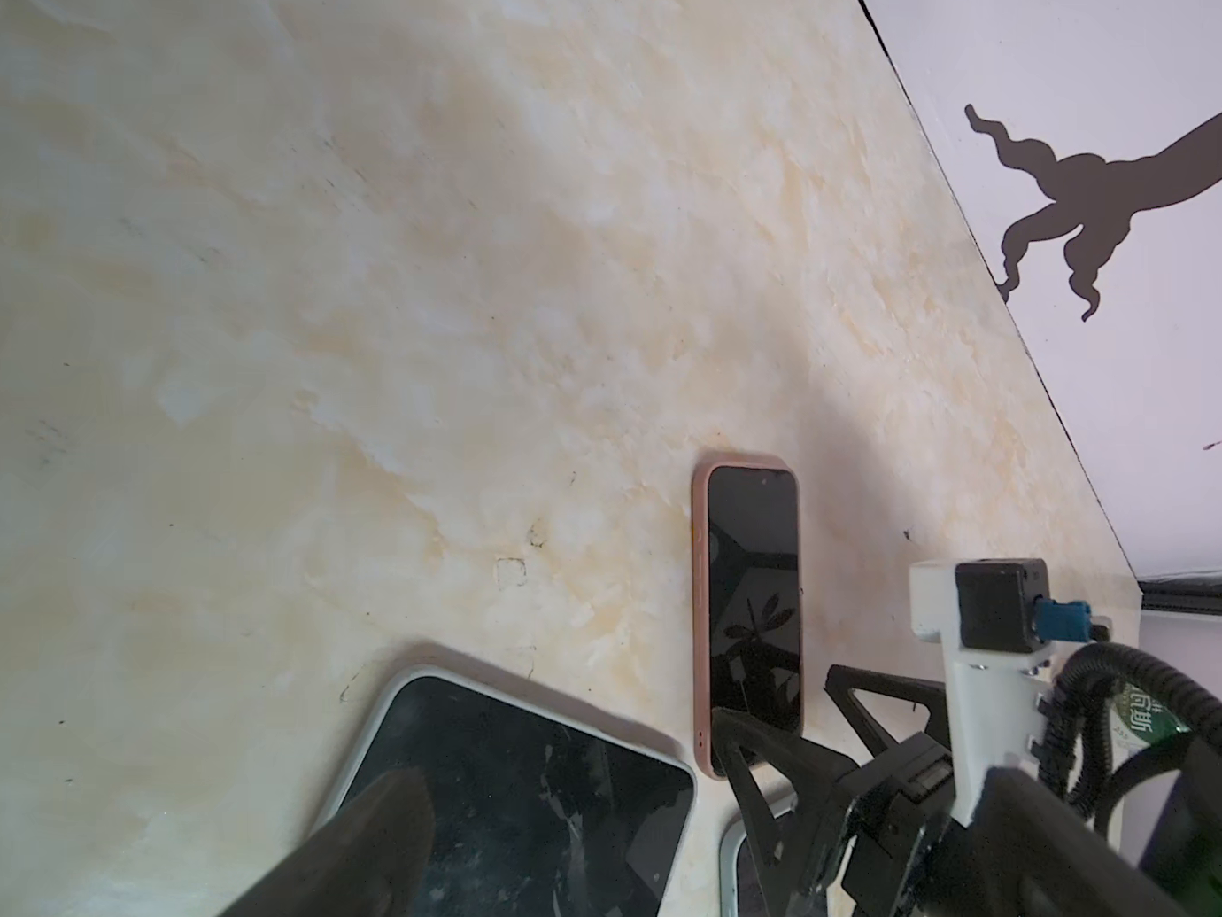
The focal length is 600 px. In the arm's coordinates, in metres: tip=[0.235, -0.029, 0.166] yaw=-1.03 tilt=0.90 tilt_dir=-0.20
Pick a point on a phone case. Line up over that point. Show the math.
Phone case: pixel (711, 462)
Going straight down, the gripper lands at: (421, 679)
Offset right in the image ≈ 0.142 m
Offset up in the image ≈ 0.087 m
Image right, in the arm's axes = (cos(yaw), sin(yaw)) = (cos(-1.03), sin(-1.03)) = (0.515, -0.857)
Image up, in the arm's axes = (-sin(yaw), cos(yaw)) = (0.857, 0.515)
Move = offset right × image right + offset up × image up = 0.142 × (0.515, -0.857) + 0.087 × (0.857, 0.515) = (0.148, -0.077) m
Goal = tip + move = (0.235, -0.029) + (0.148, -0.077) = (0.383, -0.106) m
Distance to move = √(0.148² + (-0.077)²) = 0.167 m
Lined up before moving (within 0.02 m)? 0.167 ≥ 0.02, so no
